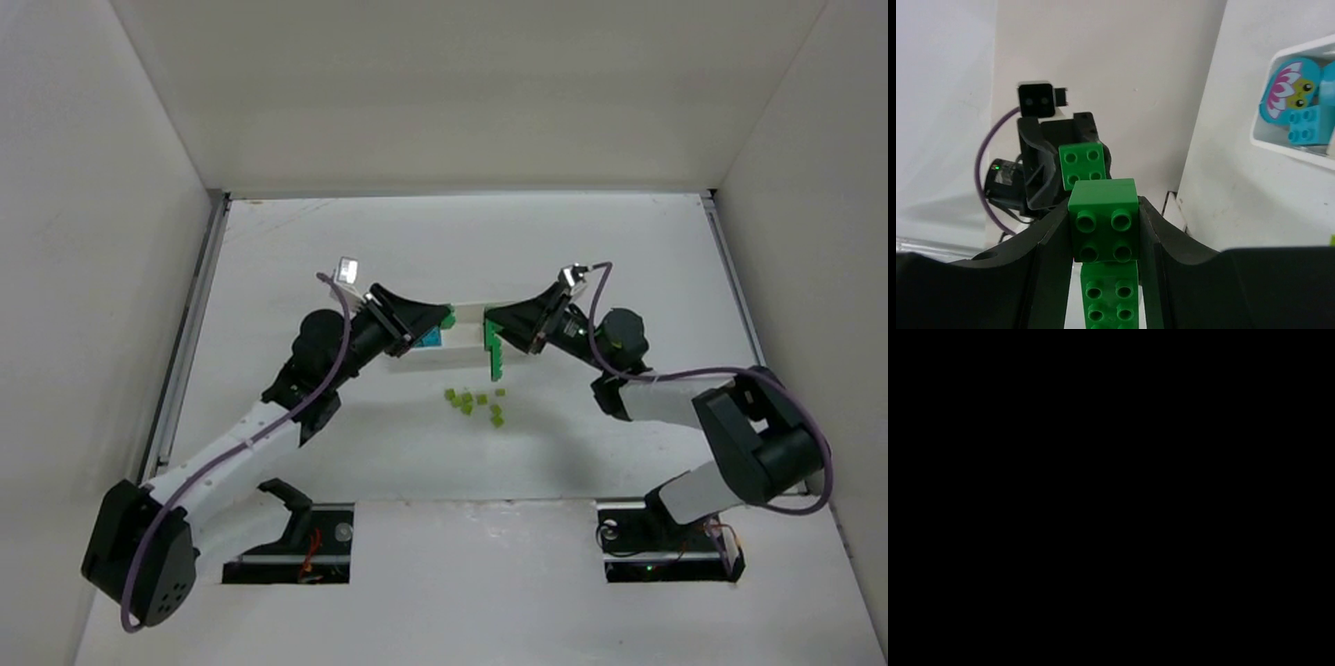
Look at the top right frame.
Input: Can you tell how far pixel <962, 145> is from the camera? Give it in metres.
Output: 0.815 m or so.
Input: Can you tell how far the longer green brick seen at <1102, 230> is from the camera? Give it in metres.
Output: 0.124 m or so.
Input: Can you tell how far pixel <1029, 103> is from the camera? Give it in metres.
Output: 0.322 m or so.
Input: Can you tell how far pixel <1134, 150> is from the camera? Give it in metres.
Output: 0.786 m or so.
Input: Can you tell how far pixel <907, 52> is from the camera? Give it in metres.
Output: 0.736 m or so.
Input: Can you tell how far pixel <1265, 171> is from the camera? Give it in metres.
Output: 0.368 m or so.
